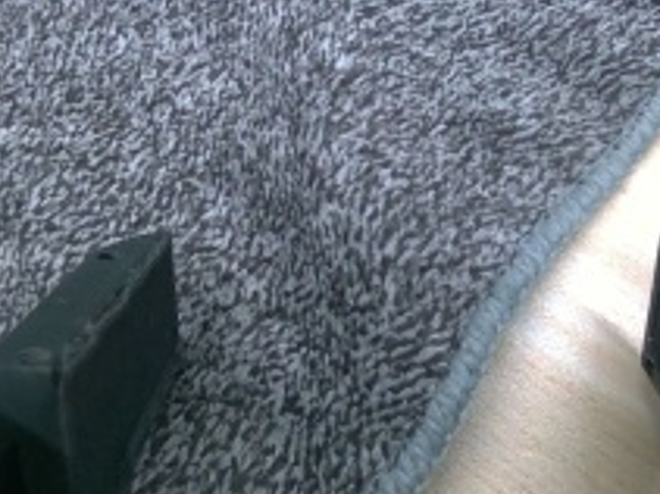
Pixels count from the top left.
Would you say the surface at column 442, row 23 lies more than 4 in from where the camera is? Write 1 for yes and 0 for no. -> 1
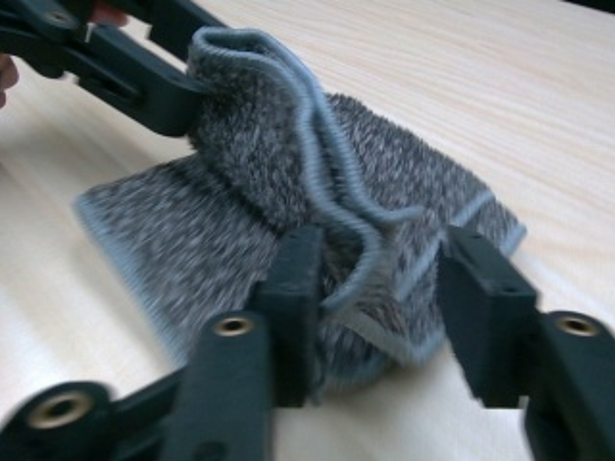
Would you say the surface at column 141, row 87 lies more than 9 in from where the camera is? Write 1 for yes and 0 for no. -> 0
